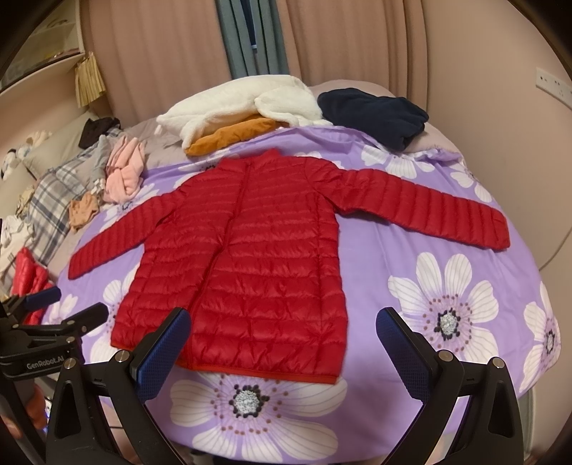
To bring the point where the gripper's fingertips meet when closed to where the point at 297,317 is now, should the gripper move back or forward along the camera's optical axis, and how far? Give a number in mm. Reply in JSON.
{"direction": "forward", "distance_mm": 149}

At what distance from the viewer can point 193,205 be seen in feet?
1.60

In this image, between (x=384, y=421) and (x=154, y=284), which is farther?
(x=154, y=284)

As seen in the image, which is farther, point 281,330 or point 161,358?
point 281,330

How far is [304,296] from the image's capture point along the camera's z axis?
0.30 meters

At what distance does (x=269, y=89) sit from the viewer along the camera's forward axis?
1.924 feet

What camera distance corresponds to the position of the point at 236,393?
23.2 cm

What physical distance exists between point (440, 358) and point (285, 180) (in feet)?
1.55

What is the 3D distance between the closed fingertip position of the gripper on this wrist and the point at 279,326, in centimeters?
15.4

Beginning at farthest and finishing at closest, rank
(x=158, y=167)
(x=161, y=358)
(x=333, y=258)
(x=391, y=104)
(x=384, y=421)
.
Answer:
1. (x=158, y=167)
2. (x=391, y=104)
3. (x=333, y=258)
4. (x=384, y=421)
5. (x=161, y=358)

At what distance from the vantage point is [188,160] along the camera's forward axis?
0.65 metres

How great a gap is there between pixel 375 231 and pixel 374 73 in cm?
119.2

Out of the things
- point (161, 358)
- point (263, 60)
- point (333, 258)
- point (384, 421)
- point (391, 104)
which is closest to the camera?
point (161, 358)

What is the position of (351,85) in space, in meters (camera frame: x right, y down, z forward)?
(0.331, -0.822, 0.905)

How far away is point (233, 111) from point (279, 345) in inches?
24.94

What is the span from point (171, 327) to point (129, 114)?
1.76 m

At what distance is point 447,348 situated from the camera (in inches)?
8.81

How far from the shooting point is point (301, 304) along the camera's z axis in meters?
0.29

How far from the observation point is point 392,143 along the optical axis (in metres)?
0.51

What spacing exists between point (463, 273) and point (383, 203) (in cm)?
19.7

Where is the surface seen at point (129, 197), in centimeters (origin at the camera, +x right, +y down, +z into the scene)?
(-55.5, -16.7, 63.4)

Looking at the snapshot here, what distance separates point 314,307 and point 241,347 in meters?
0.11

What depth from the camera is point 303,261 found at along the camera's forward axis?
1.107ft

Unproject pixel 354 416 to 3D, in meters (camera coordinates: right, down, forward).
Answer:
(0.077, 0.197, 0.195)

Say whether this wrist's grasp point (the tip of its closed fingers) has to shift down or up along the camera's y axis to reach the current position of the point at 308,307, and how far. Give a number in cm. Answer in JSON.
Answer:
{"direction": "down", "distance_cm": 4.4}

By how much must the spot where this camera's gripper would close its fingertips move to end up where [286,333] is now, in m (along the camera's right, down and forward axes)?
(-0.002, 0.072, 0.131)

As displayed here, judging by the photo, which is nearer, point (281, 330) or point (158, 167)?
point (281, 330)
